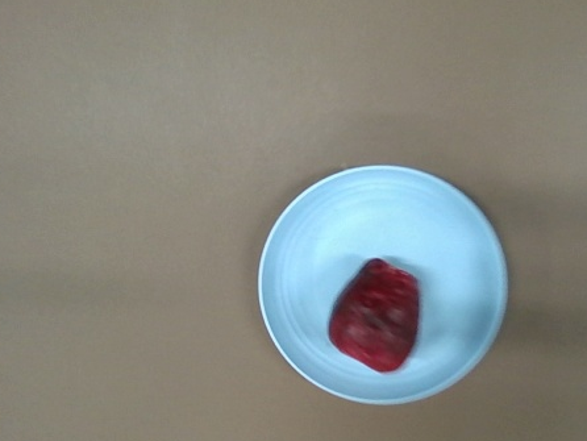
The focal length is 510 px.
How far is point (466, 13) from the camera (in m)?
0.38
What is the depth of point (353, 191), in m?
0.40
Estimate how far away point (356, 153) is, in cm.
41.0
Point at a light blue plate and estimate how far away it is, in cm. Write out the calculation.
Location: (404, 216)
Edges: (259, 284), (507, 284)
Span in pixels = 507 - 259 = 248 px
Physical span ≈ 20.0 cm
Depth = focal length × physical span / span in pixels = 510 × 20.0 / 248 = 41.1 cm
